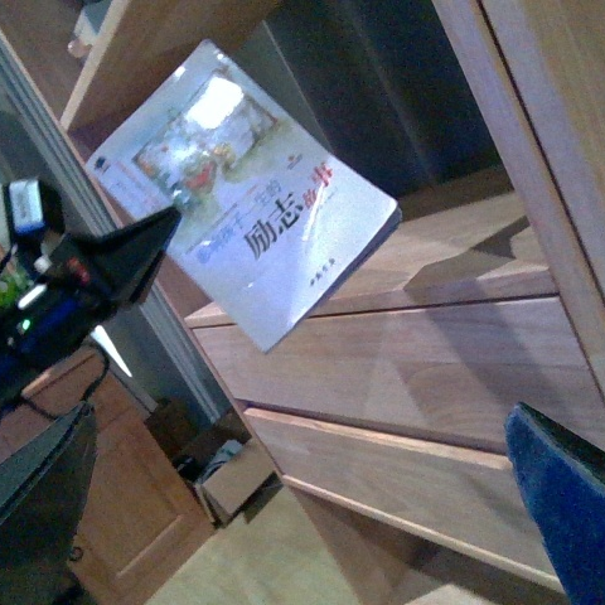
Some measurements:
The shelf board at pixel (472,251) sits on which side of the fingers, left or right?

right

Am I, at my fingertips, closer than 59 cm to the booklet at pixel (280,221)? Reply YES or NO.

YES

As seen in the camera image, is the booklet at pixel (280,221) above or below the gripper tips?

above

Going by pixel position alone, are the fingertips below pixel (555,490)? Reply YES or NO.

NO

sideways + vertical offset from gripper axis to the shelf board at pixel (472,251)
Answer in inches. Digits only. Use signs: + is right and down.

6.7, 3.9

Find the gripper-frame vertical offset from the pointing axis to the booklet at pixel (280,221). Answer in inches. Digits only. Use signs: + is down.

2.4

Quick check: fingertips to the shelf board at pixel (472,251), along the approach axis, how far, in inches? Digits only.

12.2

